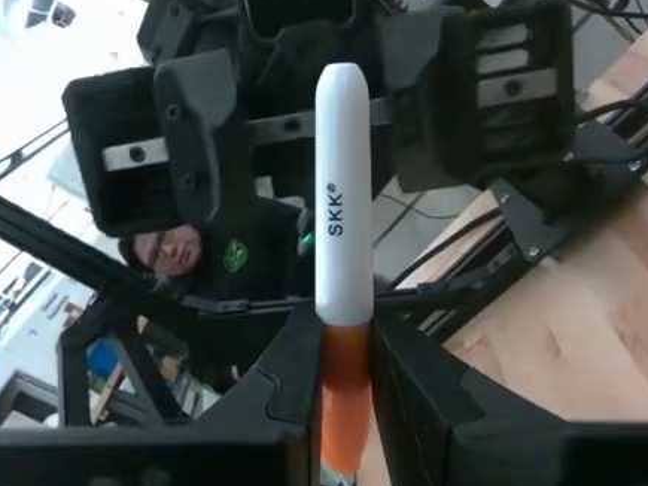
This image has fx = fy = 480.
- What's the depth to the orange-capped marker seen at <337, 231> in cm? Answer in a sentence.
- The orange-capped marker seen at <337, 231> is at a depth of 9.9 centimeters.
- What's the depth to the point at <554, 249> in cm? Answer in a sentence.
- The point at <554, 249> is at a depth of 44.6 centimeters.
- What's the depth to the point at <410, 407> in cm? Answer in a sentence.
- The point at <410, 407> is at a depth of 7.7 centimeters.
- What's the depth to the point at <560, 199> in cm? Answer in a sentence.
- The point at <560, 199> is at a depth of 44.7 centimeters.
- What's the depth to the point at <540, 279> in cm? Answer in a sentence.
- The point at <540, 279> is at a depth of 46.4 centimeters.
- What's the depth to the point at <517, 409> in cm? Answer in a sentence.
- The point at <517, 409> is at a depth of 6.4 centimeters.
- What's the front-to-back distance from the point at <276, 395> to the point at <571, 297>, relative to the camera in cm? Answer in a sentence.
- Along the depth axis, the point at <571, 297> lies beyond the point at <276, 395> by 35.4 centimeters.
